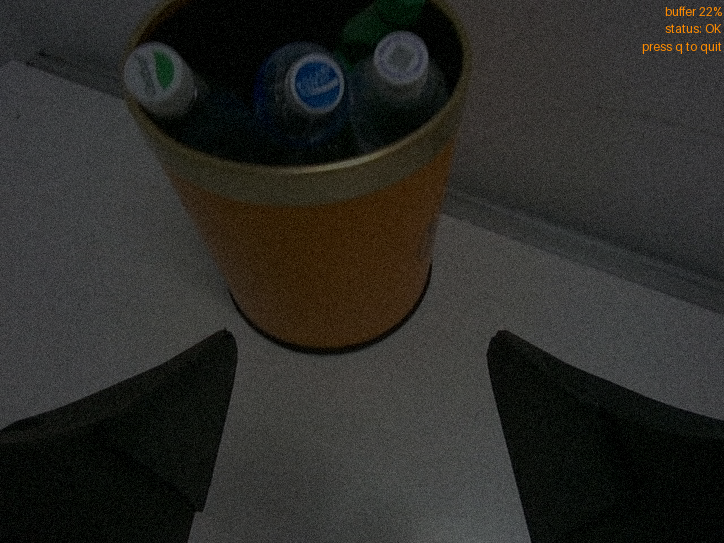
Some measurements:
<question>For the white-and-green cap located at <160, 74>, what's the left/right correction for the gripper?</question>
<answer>left 10.4cm</answer>
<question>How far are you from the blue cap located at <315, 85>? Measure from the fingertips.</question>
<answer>approx. 15.2cm</answer>
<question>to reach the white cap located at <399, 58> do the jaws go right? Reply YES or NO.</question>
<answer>YES</answer>
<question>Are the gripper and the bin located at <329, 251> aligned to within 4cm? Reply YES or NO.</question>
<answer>NO</answer>
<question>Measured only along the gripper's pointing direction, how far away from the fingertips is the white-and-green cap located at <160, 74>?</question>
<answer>approx. 14.8cm</answer>
